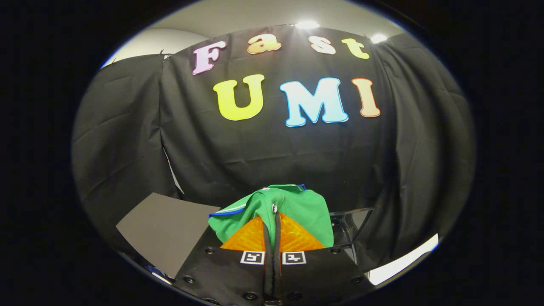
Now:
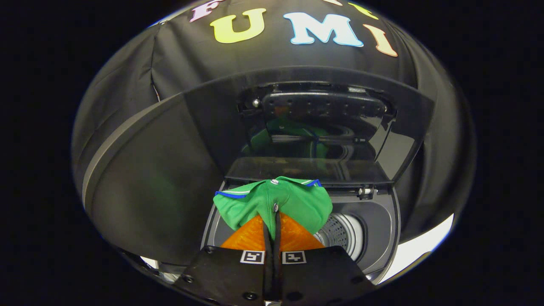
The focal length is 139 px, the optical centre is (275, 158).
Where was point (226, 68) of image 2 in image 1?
[231, 149]
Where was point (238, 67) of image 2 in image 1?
[242, 150]
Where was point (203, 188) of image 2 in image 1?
hidden
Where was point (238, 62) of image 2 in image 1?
[241, 145]
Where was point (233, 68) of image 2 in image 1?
[238, 150]
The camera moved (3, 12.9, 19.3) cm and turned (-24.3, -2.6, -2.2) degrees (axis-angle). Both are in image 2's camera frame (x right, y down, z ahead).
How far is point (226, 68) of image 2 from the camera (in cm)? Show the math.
Match in image 1: (231, 149)
Lens distortion: too large to triangulate
Estimated depth ~ 54.3 cm
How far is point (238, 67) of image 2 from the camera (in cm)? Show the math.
Match in image 1: (242, 150)
Lens distortion: too large to triangulate
Estimated depth ~ 54.4 cm
